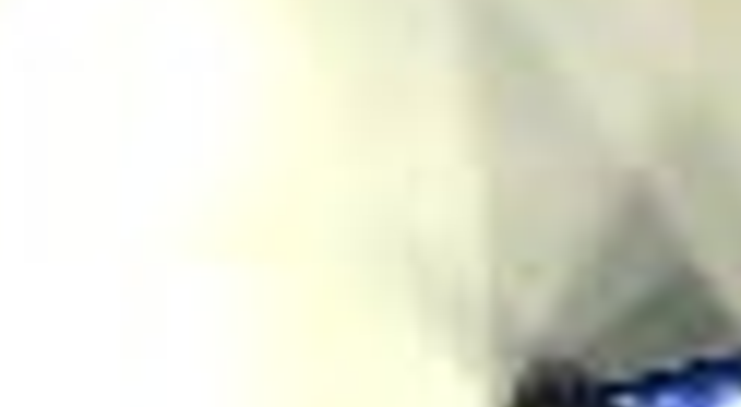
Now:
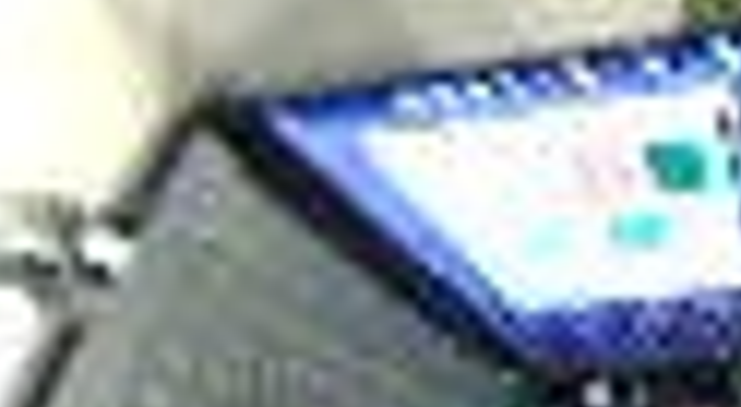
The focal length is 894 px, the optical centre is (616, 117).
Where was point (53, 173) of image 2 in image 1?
out of view
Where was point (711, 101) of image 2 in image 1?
out of view
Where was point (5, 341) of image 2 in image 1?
out of view
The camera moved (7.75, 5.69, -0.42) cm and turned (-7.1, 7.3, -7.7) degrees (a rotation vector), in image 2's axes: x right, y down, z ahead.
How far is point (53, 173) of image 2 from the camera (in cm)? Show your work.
Match in image 1: out of view, so can't triangulate
Depth ≈ 27.4 cm
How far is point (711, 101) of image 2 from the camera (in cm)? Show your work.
Match in image 1: out of view, so can't triangulate
Depth ≈ 30.9 cm
